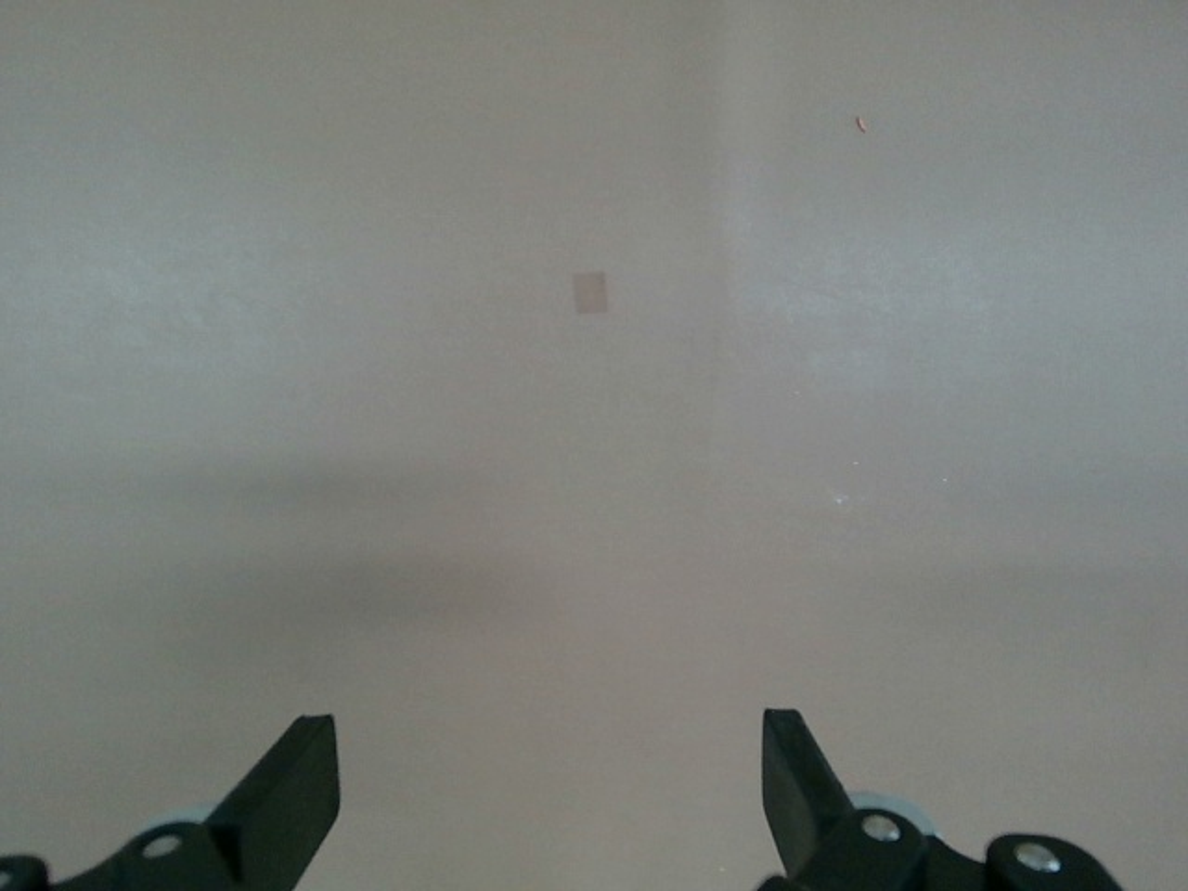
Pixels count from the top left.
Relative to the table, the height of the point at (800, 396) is 0.00m.
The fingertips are 0.39m off the table.
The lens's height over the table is 0.54m.
